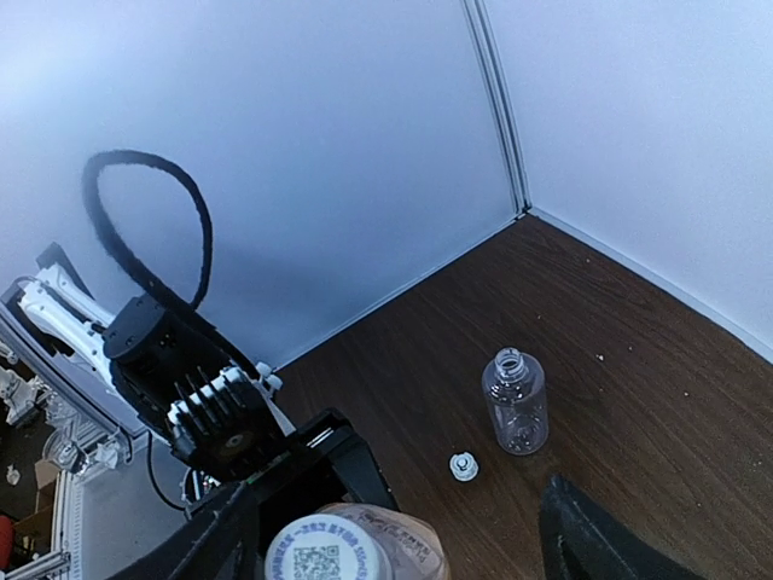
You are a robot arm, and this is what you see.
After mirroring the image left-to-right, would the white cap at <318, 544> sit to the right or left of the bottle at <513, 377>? right
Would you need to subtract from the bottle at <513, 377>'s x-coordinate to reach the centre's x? yes
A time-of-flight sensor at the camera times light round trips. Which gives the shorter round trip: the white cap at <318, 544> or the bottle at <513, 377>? the white cap
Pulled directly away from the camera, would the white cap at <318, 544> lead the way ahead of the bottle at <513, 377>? no
